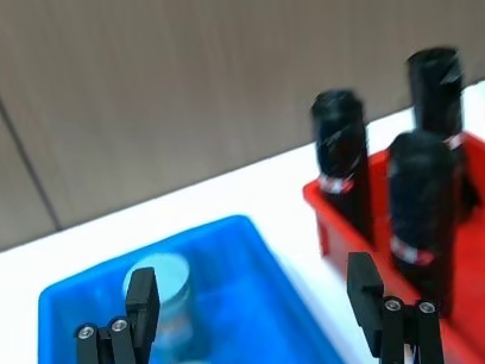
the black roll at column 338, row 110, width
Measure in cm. 3.7 centimeters, roughly.
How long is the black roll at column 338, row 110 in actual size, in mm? Approximately 110 millimeters.
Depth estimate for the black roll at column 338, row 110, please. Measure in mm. Its depth is about 348 millimeters.
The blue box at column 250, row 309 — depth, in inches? I'd say 15.2 inches.
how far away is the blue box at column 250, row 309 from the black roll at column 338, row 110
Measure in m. approx 0.181 meters
